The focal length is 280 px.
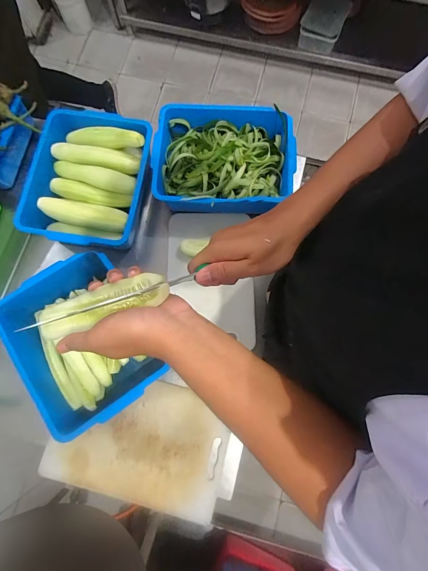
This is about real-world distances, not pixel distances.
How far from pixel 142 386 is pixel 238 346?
273 millimetres

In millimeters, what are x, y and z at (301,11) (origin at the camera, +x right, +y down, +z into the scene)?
(511, -1603, 1670)

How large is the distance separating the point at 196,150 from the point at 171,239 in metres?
0.215

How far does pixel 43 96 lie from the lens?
1.319 m

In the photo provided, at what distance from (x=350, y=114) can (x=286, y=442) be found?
6.791 ft

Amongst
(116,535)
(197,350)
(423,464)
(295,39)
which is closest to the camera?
(423,464)

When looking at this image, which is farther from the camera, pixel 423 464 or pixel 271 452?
pixel 271 452

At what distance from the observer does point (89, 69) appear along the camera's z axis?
1823 millimetres

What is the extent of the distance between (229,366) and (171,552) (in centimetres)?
108.0

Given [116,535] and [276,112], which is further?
[116,535]

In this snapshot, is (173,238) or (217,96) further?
(217,96)

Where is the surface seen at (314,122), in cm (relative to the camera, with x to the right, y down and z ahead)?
(63.6, -102.8, 180.0)

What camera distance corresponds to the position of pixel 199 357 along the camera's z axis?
0.279 m

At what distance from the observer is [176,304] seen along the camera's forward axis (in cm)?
30.8

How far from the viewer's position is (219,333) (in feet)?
1.001

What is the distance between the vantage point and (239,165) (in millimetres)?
652

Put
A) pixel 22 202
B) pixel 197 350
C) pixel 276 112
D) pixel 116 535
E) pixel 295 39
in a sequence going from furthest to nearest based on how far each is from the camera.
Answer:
pixel 295 39, pixel 116 535, pixel 276 112, pixel 22 202, pixel 197 350

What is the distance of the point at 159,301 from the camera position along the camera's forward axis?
308 mm

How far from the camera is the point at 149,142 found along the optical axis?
24.59 inches

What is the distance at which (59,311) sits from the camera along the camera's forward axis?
14.14 inches

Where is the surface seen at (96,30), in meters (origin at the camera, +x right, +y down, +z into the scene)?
(-0.780, -1.703, 1.900)

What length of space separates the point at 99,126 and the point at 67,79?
1.013 meters

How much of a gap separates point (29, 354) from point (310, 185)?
23.73 inches
